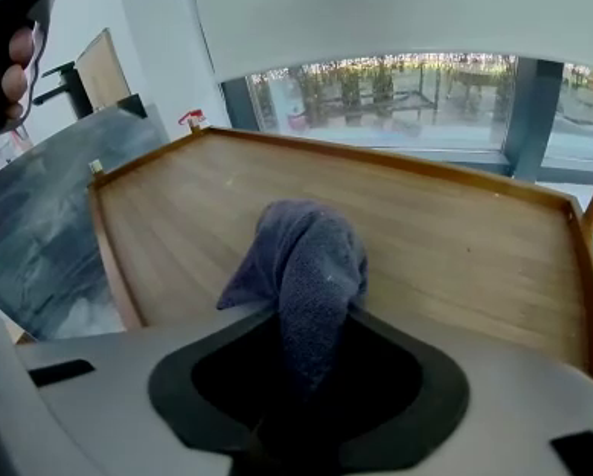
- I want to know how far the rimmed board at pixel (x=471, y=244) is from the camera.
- 14.8 cm
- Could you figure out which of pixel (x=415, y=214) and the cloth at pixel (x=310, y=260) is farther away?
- Pixel (x=415, y=214)
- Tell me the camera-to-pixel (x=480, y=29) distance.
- 24.7 cm
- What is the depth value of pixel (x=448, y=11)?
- 25.0 cm
